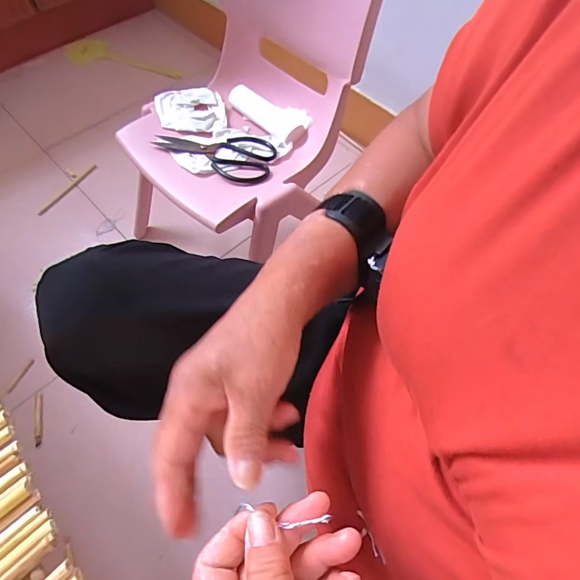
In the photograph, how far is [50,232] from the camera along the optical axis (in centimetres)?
93.4

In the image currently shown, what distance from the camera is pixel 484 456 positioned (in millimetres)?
182

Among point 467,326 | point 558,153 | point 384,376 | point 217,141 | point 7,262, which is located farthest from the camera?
point 7,262

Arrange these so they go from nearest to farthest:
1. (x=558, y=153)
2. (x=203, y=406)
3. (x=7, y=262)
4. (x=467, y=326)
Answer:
1. (x=558, y=153)
2. (x=467, y=326)
3. (x=203, y=406)
4. (x=7, y=262)

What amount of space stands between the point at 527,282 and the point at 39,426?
31.69 inches

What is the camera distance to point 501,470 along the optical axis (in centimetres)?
17.6

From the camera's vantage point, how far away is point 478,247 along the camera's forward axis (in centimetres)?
18.2

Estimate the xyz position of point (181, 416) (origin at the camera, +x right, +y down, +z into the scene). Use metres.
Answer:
(-0.059, 0.069, 0.215)

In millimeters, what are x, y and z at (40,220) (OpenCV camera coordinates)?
(-605, -169, 954)

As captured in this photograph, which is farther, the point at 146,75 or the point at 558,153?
the point at 146,75

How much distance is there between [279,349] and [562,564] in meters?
0.151

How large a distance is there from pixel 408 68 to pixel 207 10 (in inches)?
33.66

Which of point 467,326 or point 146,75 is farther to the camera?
point 146,75

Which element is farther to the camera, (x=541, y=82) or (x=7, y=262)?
(x=7, y=262)

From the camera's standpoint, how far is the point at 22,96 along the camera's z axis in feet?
4.142

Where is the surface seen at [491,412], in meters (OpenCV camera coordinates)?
(0.090, 0.055, 0.176)

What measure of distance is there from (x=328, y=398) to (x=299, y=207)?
366 mm

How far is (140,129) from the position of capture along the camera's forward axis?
0.675 metres

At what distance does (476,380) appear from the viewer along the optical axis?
0.183 m

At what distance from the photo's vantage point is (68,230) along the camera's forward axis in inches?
37.05

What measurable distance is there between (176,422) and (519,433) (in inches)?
6.54

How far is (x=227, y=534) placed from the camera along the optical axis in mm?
208

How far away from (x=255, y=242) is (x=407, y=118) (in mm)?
335
